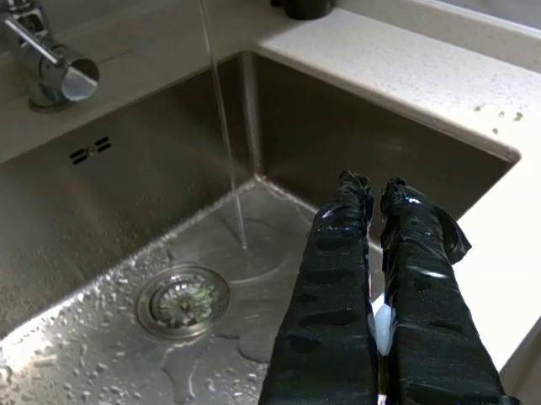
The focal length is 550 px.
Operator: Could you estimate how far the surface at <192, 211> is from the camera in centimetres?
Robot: around 79.6 centimetres
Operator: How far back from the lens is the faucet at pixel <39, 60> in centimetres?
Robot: around 55.9 centimetres
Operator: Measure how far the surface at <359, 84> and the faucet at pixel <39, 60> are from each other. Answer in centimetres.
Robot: around 33.7 centimetres
